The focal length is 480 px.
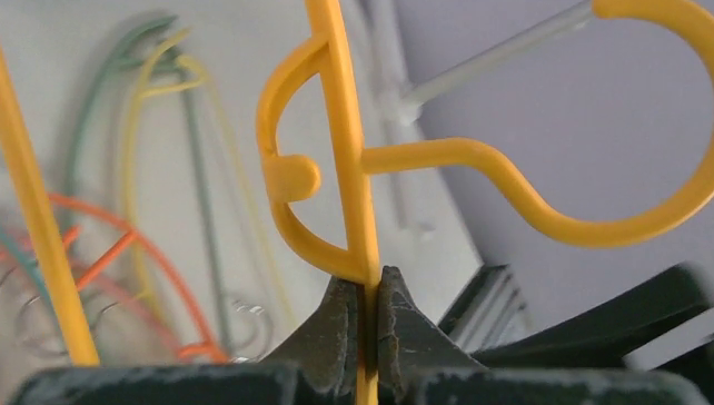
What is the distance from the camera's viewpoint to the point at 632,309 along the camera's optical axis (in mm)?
203

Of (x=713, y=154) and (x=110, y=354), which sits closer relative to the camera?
(x=713, y=154)

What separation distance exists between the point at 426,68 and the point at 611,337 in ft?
1.859

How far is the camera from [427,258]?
0.641 meters

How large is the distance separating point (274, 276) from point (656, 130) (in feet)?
1.576

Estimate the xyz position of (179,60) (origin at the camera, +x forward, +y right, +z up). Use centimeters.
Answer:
(43.9, -15.9, 12.7)

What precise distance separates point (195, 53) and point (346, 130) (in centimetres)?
40.1

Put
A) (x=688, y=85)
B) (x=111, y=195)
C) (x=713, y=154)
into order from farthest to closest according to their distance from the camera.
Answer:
(x=688, y=85), (x=111, y=195), (x=713, y=154)

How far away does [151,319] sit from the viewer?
37.5cm

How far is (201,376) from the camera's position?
0.111 ft

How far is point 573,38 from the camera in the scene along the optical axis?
0.574m

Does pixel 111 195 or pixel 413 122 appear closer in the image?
pixel 111 195

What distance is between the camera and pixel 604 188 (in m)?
0.628

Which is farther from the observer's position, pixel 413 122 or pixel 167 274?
pixel 413 122

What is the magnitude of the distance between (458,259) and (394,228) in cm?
14.1

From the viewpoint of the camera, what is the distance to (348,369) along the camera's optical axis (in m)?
0.074

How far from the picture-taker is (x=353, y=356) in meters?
0.079

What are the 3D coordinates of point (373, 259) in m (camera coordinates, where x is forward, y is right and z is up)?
(0.124, 0.004, -0.015)

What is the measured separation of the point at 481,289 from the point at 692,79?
1.277ft

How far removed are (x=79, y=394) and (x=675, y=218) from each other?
0.388ft

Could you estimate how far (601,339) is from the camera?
0.665 ft

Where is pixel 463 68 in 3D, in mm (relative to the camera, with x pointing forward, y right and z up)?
(568, 127, 159)

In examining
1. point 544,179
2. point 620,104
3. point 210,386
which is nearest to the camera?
point 210,386
